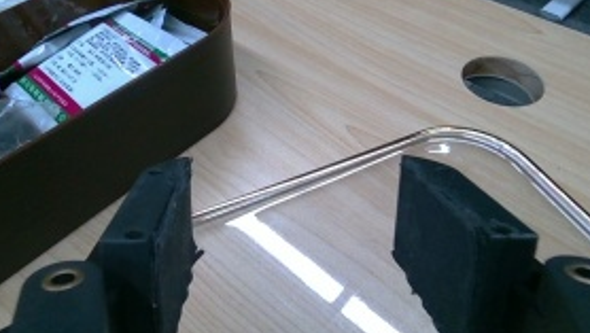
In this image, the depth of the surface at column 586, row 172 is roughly 26.0 cm.
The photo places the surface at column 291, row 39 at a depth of 33.4 cm.
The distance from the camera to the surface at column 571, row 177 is 25.8 cm.
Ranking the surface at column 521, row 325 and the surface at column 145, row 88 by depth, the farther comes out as the surface at column 145, row 88.
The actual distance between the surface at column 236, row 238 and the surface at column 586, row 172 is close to 19.1 cm.
